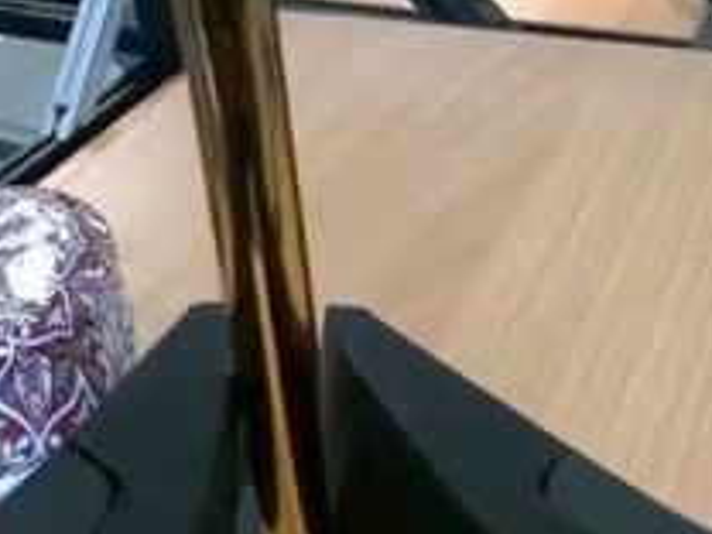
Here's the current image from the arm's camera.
Distance of the spot at column 371, row 128 from the lens? A rough figure will do.
0.31 m or so.

Distance of the spot at column 388, row 118 from the lens? A rough figure will do.
That's 0.31 m.

Depth-wise, the spot at column 5, row 56 or the spot at column 679, row 172: which comes first?
The spot at column 679, row 172 is nearer.

Let me know whether the spot at column 631, row 501 is farther from the camera than 0.14 m.
No.

Compute the depth difference, the spot at column 696, row 405 minus the spot at column 470, row 402. A rough figure will do.
Around 0.13 m deeper.

Measure how far the spot at column 696, row 405 and the spot at column 470, row 402 are from each other. A rough figure will do.
Straight line: 0.14 m.

What is the true 3D distance from the spot at column 388, row 118 to the spot at column 679, row 172? A rough figure will do.
They're about 0.08 m apart.

